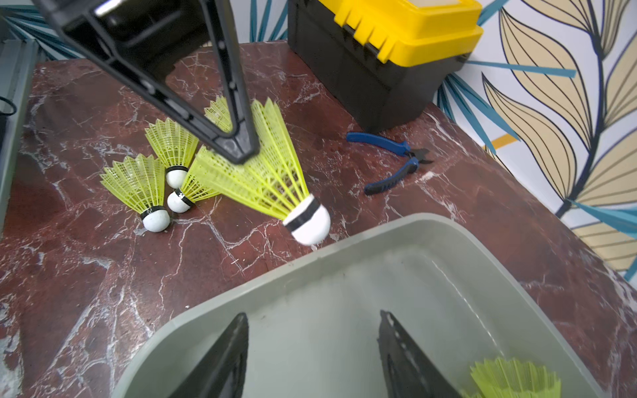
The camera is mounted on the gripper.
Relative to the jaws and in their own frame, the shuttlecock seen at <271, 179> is twenty-five millimetres to the left, thirty-nine millimetres up and fifty-six millimetres forward.
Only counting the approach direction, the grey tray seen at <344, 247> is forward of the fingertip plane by one hundred fifteen millimetres.
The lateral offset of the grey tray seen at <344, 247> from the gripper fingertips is thirty millimetres to the right.
